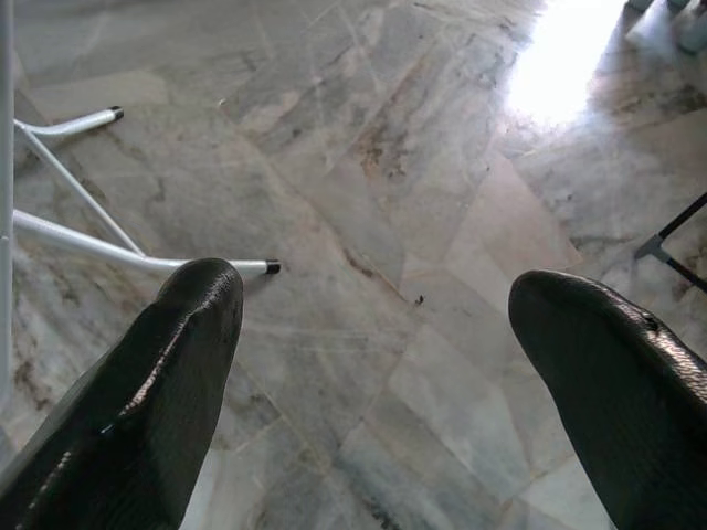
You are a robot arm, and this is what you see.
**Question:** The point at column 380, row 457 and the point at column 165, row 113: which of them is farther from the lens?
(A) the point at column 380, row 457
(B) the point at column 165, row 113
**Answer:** B

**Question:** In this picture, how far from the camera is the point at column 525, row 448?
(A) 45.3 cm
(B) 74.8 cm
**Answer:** B

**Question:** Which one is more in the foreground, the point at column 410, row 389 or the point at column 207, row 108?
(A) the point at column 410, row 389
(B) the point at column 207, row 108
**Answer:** A

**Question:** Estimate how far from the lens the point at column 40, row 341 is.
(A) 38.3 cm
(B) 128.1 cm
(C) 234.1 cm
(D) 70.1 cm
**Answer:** D

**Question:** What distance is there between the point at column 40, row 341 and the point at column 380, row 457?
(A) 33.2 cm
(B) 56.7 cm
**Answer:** B

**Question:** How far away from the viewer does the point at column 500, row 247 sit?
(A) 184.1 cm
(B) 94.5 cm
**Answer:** B

